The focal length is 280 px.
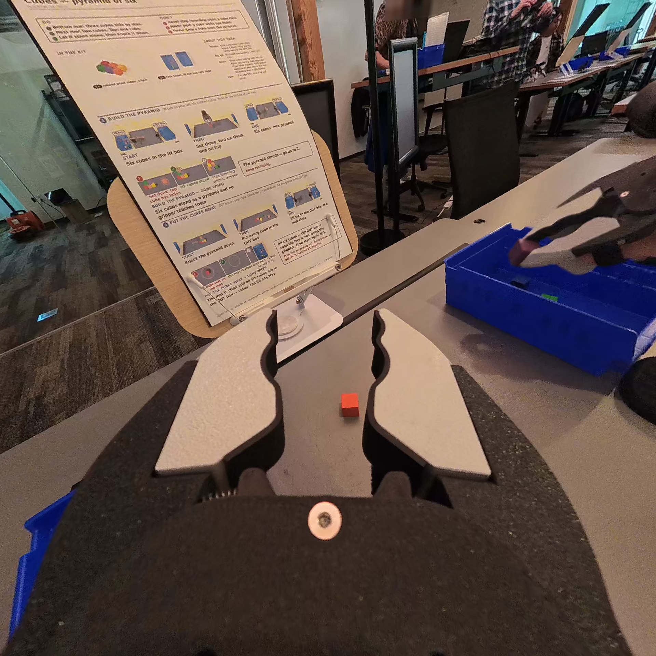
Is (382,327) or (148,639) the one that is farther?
(382,327)

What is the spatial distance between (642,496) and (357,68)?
5912 millimetres

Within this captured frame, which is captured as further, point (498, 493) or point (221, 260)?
point (221, 260)

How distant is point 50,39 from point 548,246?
0.62 metres

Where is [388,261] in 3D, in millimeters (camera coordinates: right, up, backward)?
(166, 181, -750)

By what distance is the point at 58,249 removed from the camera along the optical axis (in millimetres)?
3941

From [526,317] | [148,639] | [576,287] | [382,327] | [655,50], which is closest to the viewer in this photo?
[148,639]

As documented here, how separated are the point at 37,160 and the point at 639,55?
29.209ft

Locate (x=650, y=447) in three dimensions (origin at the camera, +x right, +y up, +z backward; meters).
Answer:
(0.385, -0.142, -0.329)

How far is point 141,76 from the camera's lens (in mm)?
347

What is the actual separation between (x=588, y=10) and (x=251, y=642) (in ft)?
25.77

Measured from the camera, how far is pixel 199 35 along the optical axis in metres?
0.38

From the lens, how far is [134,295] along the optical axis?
2.45m

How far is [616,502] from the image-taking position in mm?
296

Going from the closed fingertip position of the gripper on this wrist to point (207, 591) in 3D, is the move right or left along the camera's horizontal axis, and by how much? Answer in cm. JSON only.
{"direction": "left", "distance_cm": 1.7}

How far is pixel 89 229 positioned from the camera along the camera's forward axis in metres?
4.47

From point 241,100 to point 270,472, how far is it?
0.53m

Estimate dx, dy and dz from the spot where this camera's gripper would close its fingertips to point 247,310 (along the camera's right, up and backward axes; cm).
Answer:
(-12.2, 1.9, -27.5)

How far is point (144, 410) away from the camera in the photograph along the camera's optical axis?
0.242 feet

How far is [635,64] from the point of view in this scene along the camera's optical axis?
12.974ft

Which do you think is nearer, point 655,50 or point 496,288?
point 496,288

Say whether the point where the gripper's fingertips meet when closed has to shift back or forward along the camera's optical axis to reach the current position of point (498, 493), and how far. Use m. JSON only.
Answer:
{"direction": "back", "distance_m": 0.087}

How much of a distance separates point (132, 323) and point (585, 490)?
2.53m

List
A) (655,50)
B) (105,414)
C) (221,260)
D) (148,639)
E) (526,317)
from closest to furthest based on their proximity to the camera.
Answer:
1. (148,639)
2. (221,260)
3. (526,317)
4. (105,414)
5. (655,50)

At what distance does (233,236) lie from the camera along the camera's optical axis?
0.41 metres

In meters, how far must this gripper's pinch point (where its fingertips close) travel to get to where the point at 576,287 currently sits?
0.62

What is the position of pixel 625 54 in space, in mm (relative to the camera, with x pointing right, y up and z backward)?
(4050, 3716, -3744)
